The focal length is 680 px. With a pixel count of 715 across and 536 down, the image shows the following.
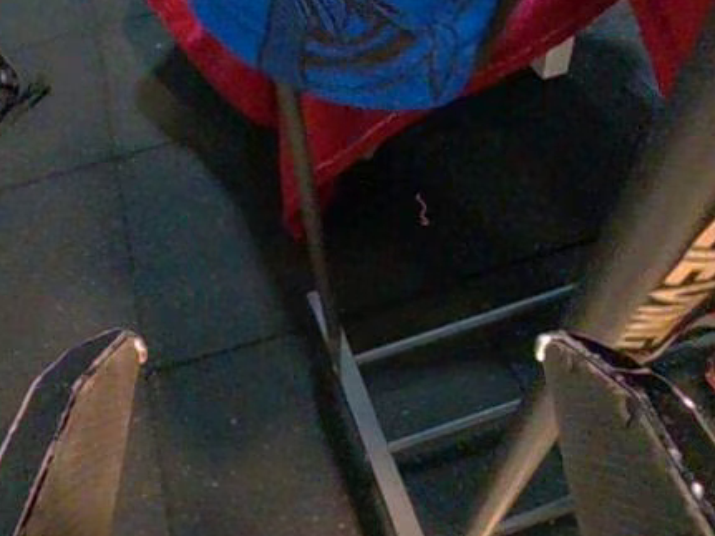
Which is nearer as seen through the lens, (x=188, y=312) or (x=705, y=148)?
(x=705, y=148)

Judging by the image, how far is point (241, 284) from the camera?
98.5cm

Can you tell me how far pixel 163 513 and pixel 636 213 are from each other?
2.491ft

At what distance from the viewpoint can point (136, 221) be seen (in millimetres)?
1065

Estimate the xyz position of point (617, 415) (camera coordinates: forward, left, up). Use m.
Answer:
(0.089, -0.033, -0.019)

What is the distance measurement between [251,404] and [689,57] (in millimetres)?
795

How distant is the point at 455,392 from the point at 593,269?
0.702 meters

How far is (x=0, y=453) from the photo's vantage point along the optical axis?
72mm

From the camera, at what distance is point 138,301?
965 mm

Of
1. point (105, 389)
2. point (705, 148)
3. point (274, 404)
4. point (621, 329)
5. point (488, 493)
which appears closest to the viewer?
point (105, 389)

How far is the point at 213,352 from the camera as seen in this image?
0.917 metres

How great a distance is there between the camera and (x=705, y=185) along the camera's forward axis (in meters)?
0.147

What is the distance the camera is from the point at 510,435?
28.9 centimetres

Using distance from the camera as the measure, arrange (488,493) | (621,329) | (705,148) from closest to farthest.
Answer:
(705,148) → (621,329) → (488,493)

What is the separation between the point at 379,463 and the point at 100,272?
553mm

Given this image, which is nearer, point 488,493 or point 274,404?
point 488,493

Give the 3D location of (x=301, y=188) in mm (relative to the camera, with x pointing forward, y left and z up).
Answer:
(494, 43, 59)

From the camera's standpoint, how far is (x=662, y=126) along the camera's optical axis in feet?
0.480

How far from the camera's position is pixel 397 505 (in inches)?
26.21

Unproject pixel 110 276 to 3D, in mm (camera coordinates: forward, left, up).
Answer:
(995, 378, -12)

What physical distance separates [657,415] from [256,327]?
877 mm

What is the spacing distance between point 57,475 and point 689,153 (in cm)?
13.1

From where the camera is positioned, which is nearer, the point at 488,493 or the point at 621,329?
the point at 621,329
